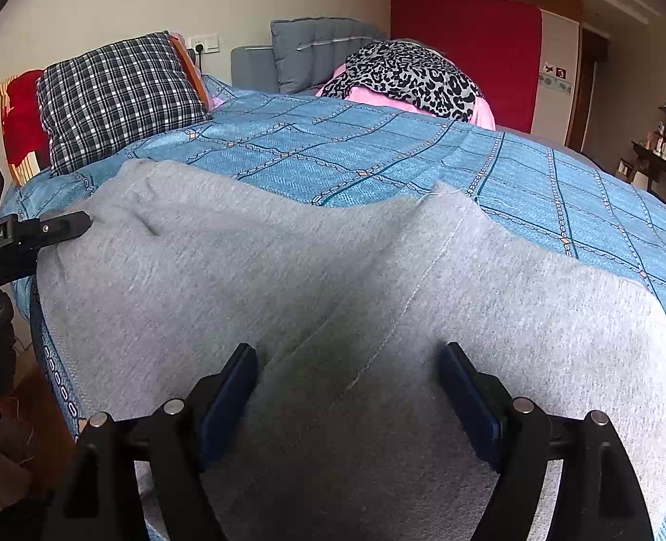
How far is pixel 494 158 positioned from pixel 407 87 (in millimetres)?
667

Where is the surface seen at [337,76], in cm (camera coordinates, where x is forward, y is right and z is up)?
(125.9, 1.4, 100.2)

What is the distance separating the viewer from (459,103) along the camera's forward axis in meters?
0.86

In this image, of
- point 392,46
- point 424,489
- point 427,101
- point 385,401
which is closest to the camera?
point 424,489

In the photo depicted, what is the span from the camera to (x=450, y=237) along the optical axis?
0.462 feet

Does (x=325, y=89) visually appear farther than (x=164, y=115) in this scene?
Yes

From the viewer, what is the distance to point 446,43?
2.42m

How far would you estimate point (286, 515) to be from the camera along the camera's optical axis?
0.07 metres

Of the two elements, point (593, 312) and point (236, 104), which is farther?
point (236, 104)

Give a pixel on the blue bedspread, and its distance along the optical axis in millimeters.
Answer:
(562,190), 369 millimeters

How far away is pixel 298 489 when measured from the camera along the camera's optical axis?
7.6 centimetres

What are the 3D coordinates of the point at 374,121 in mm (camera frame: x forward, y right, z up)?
(599, 92, 342)

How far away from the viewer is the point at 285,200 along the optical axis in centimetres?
24.0

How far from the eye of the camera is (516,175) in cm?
39.6

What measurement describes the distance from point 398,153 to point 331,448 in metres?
0.44

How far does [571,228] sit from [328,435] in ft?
1.19

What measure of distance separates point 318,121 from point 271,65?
0.96 metres

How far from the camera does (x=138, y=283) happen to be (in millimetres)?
139
